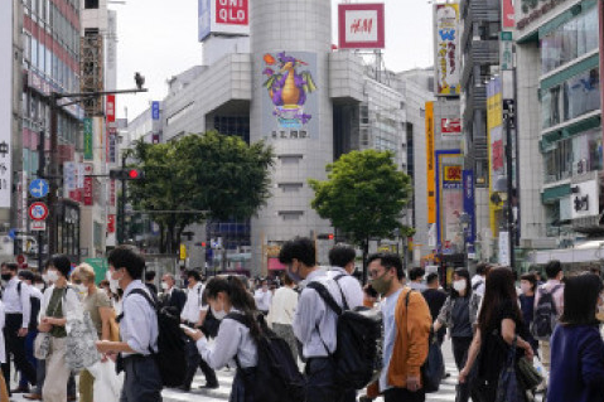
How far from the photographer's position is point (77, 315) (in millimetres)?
9978

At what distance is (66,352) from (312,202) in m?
61.8

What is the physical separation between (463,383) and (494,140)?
148 feet

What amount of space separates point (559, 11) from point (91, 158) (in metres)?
32.2

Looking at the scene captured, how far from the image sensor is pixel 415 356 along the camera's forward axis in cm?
686

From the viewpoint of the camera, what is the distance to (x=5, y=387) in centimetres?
1315

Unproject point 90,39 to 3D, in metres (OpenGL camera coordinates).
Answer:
(-13.06, 9.95, -64.13)

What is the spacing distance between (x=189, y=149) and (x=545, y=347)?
4808 centimetres

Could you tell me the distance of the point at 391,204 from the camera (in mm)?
69736

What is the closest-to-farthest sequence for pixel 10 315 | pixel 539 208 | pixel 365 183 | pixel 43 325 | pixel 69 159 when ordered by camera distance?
pixel 43 325 → pixel 10 315 → pixel 539 208 → pixel 69 159 → pixel 365 183

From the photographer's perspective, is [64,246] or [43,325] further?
[64,246]

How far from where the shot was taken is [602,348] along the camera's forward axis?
18.1ft

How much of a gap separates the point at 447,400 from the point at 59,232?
44636mm

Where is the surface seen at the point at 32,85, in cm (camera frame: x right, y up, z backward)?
(-1286, 553, -4946)

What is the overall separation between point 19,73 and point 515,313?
4230cm

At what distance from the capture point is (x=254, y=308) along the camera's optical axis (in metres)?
6.38

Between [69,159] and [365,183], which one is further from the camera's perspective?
[365,183]

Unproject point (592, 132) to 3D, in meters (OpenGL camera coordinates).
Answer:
(11.73, 2.75, -42.76)

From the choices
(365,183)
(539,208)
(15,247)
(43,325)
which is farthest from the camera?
(365,183)

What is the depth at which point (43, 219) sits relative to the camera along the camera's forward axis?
26.0 m

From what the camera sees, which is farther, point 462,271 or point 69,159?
point 69,159

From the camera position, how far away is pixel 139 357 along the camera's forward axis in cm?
684

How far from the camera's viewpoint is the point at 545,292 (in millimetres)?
14404
